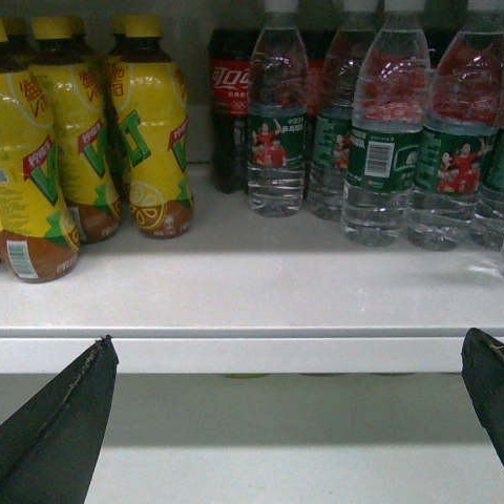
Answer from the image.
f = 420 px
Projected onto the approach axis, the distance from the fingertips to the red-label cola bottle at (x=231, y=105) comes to 43.2 cm.
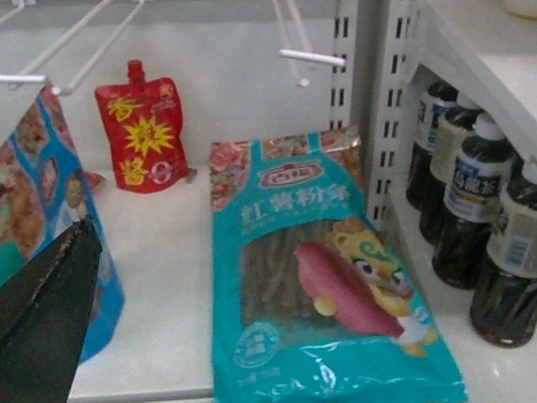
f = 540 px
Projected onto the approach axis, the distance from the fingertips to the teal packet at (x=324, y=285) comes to 27.1 cm.
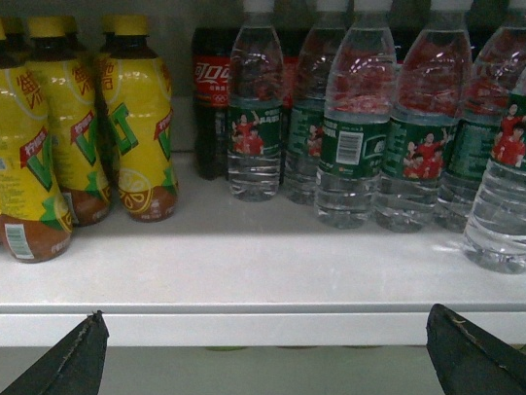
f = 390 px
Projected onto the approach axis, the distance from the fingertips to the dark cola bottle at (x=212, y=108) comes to 43.2 cm.
